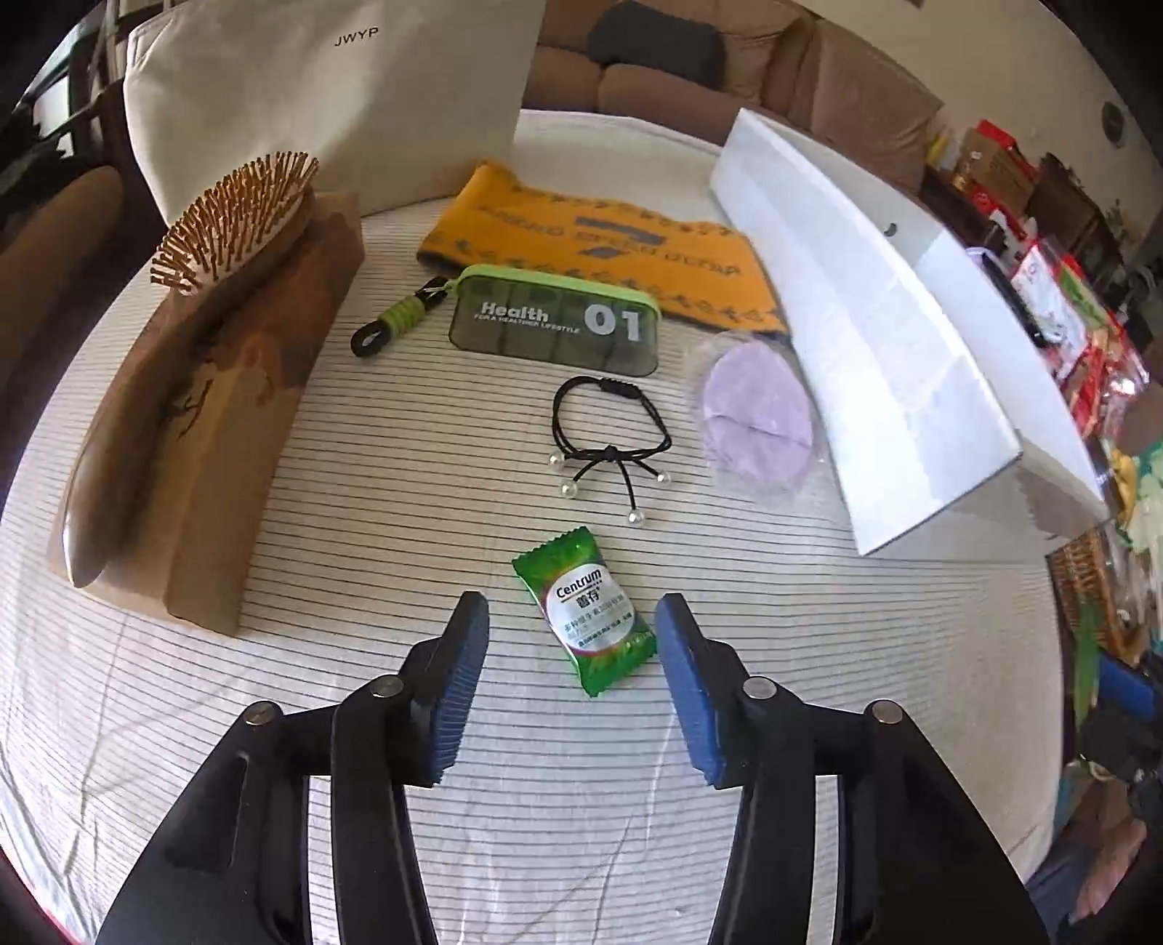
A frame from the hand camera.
Measured along its longest side, the packet @ <591, 615> is about 0.056 m.
The packet @ <591, 615> measures 0.028 m across.
When the packet @ <591, 615> and the orange towel @ <704, 273> are compared by camera distance, the farther is the orange towel.
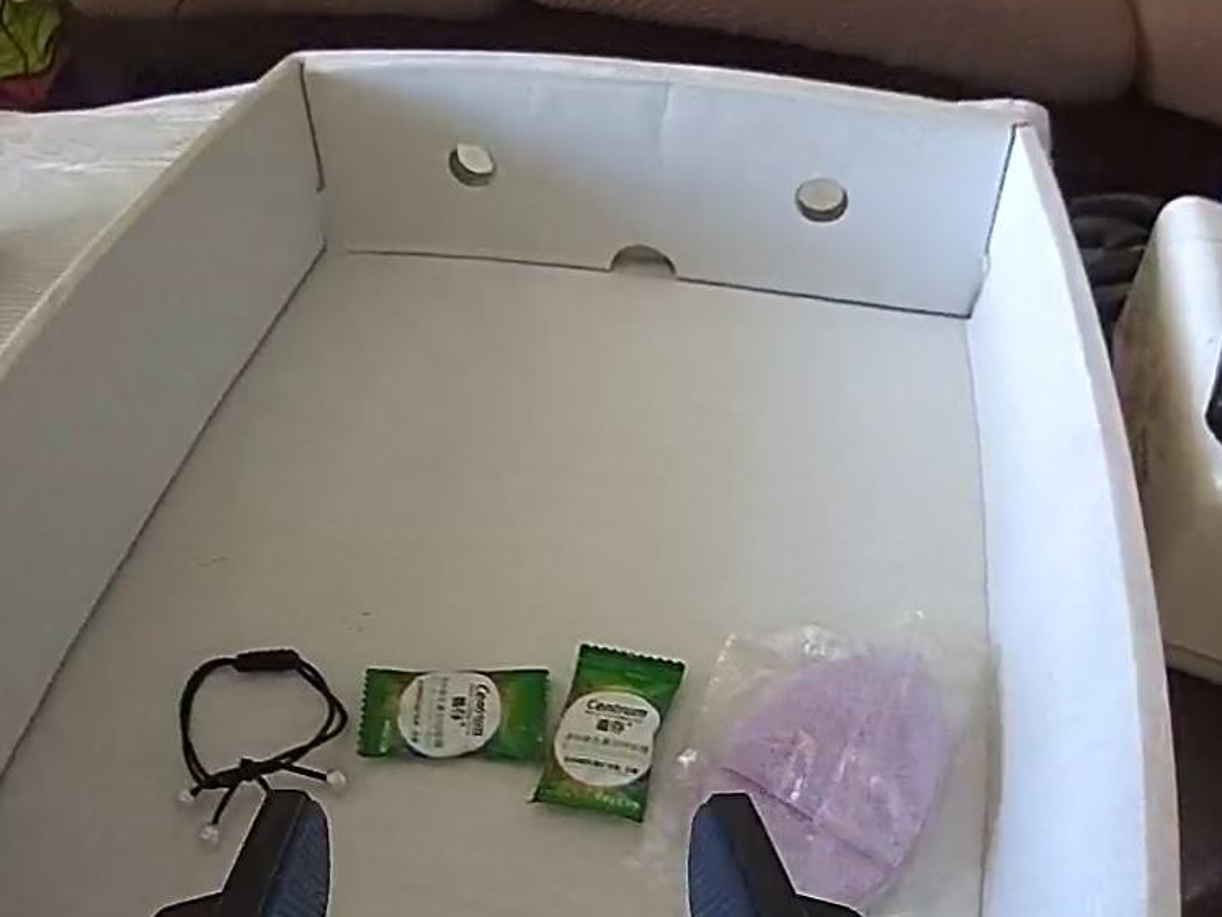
When the white box @ <350, 404> and the packet @ <623, 692> are compared by camera distance, the farther is the white box.
